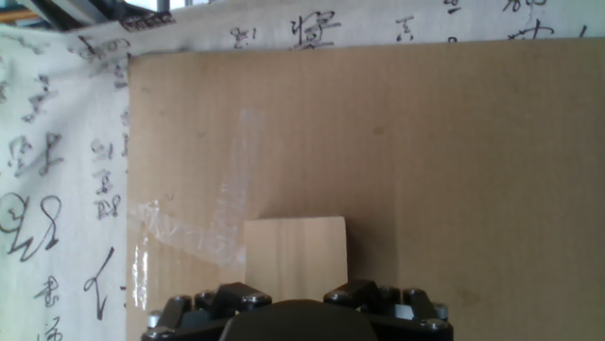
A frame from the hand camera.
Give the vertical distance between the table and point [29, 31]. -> 0.047 m
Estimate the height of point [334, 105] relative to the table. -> 0.000 m
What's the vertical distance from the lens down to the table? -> 0.305 m
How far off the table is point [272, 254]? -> 0.061 m
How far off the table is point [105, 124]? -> 0.000 m
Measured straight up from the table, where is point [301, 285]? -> 0.061 m
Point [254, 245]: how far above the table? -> 0.060 m
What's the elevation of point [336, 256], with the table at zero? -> 0.061 m
